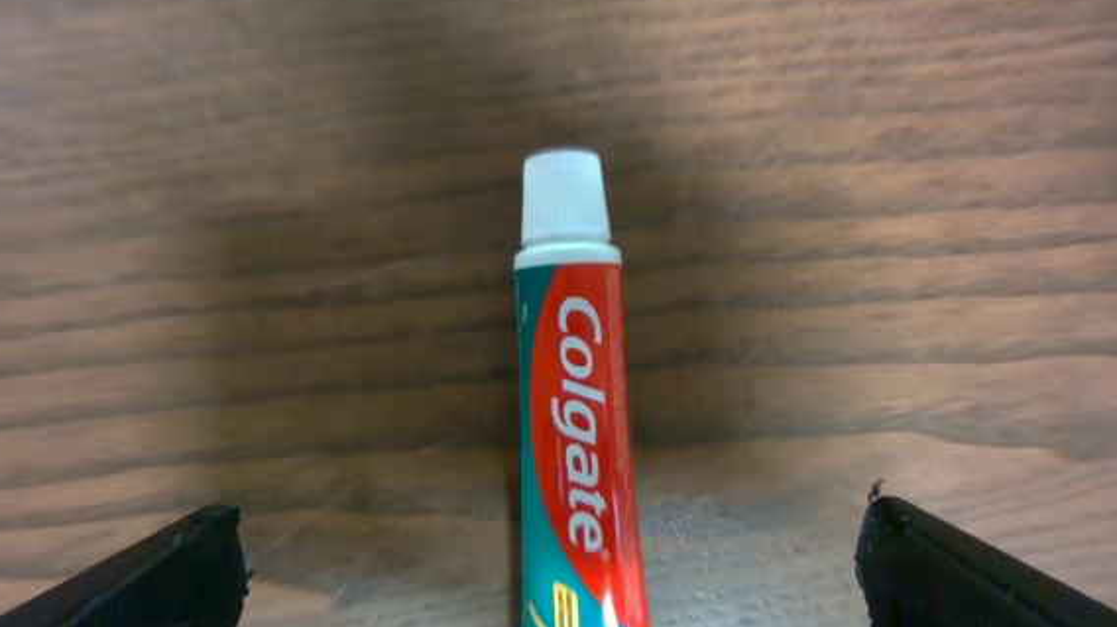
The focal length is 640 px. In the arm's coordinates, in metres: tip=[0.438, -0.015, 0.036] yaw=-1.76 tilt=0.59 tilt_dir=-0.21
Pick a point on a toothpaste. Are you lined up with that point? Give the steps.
Toothpaste: at (585, 596)
Where the gripper would land: (533, 506)
Error right in the image ≈ 0.010 m
Error up in the image ≈ -0.016 m
Image right, in the arm's axes = (cos(yaw), sin(yaw)) = (cos(-1.76), sin(-1.76)) = (-0.188, -0.982)
Image up, in the arm's axes = (-sin(yaw), cos(yaw)) = (0.982, -0.188)
Move = error right × image right + error up × image up = 0.010 × (-0.188, -0.982) + (-0.016) × (0.982, -0.188) = (-0.018, -0.007) m
Goal = tip + move = (0.438, -0.015) + (-0.018, -0.007) = (0.420, -0.022) m
Length of the move = √((-0.018)² + (-0.007)²) = 0.019 m
Lined up (within 0.02 m)? 0.019 < 0.02, so yes
